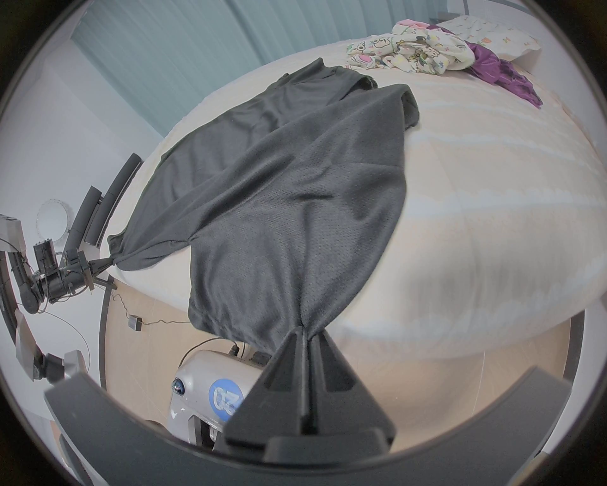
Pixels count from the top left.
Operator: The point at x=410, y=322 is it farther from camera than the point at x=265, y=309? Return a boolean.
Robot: False
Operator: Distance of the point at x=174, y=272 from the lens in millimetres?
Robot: I'd say 154 mm.
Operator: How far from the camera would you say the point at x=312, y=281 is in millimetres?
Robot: 94 mm or so.
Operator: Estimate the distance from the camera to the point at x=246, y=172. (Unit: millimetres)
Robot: I'd estimate 141 mm.
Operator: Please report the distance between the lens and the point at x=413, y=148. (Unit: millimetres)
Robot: It's about 112 mm away.
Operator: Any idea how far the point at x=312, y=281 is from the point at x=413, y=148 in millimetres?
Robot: That's roughly 137 mm.
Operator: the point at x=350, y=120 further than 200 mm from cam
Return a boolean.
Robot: False
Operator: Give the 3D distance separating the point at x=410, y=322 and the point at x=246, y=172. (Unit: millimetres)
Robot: About 170 mm, straight-line.
